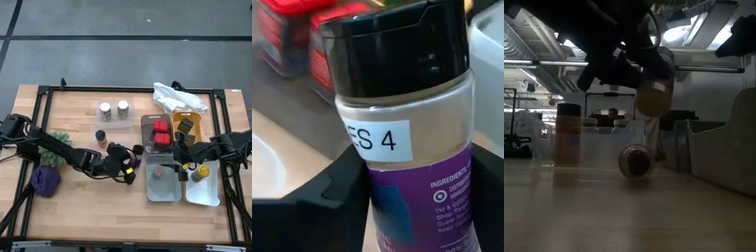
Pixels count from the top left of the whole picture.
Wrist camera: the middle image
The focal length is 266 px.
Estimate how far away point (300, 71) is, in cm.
28.4
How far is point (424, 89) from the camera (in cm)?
6.3
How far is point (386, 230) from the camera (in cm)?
8.6
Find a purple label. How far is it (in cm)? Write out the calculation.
Position in the image: (421, 203)
Endpoints: (373, 205), (469, 199)
Size in pixels = sqrt((469 - 373)**2 + (205 - 199)**2) = 96 px
Actual size ~ 3.0 cm
Distance from the camera = focal length * actual size / size in pixels = 266 * 3.0 / 96 = 8.3 cm
